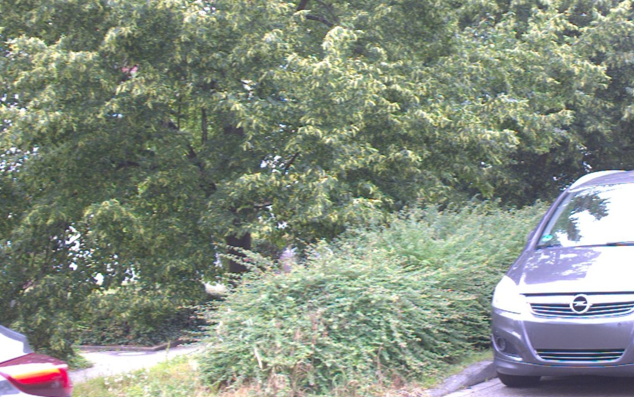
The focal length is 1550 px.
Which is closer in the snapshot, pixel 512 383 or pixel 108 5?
pixel 512 383

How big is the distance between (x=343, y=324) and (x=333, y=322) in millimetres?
80

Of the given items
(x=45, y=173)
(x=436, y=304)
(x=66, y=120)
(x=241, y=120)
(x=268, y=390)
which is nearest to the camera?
(x=268, y=390)

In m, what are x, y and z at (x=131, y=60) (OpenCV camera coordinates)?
(-1.73, -1.28, 14.49)

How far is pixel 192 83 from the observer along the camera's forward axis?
1454 centimetres

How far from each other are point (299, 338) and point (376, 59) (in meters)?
4.70

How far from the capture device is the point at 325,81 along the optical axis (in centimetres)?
1408

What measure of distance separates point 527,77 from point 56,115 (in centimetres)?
630

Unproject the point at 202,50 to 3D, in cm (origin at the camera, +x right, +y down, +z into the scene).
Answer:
(-106, -136, 1432)

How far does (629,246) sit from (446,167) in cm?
484

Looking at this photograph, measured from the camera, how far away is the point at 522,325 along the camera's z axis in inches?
440

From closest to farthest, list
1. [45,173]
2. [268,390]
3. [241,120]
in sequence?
[268,390]
[45,173]
[241,120]

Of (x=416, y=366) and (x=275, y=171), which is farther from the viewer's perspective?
(x=275, y=171)

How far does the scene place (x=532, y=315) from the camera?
11219mm

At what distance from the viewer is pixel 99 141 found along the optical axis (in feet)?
47.8

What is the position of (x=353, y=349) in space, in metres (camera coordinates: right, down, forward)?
(0.28, 1.11, 11.59)

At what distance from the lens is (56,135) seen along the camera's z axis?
14.3m

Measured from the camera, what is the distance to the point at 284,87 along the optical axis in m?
14.7

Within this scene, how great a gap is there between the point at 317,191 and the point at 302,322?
269cm

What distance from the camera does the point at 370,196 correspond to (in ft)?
50.7

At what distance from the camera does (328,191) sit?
14.1 m

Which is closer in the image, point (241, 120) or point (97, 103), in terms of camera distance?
point (97, 103)

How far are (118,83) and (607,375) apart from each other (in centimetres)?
584
